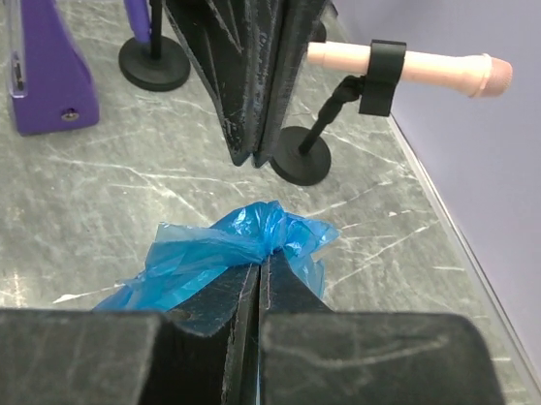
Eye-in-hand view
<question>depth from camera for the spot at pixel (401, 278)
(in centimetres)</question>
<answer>About 59.8 cm from the camera.</answer>
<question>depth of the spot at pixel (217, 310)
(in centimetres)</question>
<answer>Estimated at 8.1 cm.</answer>
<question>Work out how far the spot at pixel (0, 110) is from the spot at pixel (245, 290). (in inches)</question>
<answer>They're about 23.3 in apart.</answer>
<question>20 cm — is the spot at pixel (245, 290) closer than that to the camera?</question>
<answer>yes</answer>
